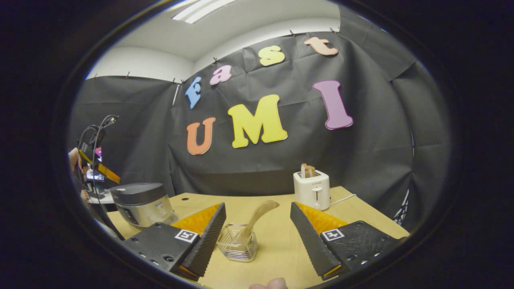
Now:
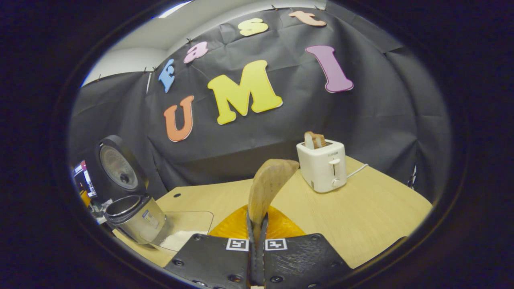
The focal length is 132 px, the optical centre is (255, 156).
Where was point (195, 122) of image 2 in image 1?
[213, 141]
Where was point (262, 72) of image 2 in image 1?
[273, 107]
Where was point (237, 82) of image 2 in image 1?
[253, 113]
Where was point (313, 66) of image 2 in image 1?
[318, 102]
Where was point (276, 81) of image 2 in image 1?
[284, 116]
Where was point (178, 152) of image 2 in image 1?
[193, 163]
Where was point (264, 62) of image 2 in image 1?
[277, 97]
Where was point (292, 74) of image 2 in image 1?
[299, 110]
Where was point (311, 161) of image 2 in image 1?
[299, 187]
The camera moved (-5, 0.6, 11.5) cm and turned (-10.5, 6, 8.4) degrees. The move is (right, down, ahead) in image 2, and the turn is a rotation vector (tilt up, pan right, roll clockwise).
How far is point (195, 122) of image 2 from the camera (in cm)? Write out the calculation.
In image 1: (213, 141)
Lens distortion: too large to triangulate
Estimated depth ~ 69.5 cm
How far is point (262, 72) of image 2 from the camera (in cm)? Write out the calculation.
In image 1: (273, 107)
Lens distortion: too large to triangulate
Estimated depth ~ 50.3 cm
